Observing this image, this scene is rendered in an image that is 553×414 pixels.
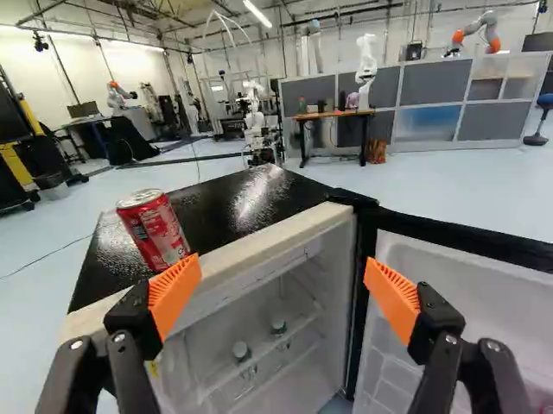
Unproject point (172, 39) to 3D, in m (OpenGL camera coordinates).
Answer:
(-3.659, 5.757, -6.561)

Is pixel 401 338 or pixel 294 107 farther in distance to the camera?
pixel 294 107

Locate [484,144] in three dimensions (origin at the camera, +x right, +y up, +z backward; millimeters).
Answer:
(3007, 1091, -3065)

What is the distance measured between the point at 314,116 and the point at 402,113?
4.556 ft

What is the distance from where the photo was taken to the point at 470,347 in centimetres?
10.4

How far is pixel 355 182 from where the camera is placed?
2.50 metres

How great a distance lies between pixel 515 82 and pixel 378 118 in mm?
1751

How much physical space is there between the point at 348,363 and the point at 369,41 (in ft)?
9.82

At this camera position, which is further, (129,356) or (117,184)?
(117,184)

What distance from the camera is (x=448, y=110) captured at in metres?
2.96

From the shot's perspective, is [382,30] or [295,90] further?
[382,30]

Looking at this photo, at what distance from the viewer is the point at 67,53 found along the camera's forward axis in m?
4.74

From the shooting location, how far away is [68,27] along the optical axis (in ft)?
15.25

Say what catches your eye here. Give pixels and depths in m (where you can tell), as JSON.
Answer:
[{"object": "fridge", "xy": [218, 210], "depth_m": 0.443}, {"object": "bottles", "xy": [241, 350]}]

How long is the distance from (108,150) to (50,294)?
4545mm

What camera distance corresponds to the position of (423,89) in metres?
2.89

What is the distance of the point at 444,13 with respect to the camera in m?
5.88

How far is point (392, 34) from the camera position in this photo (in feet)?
20.95
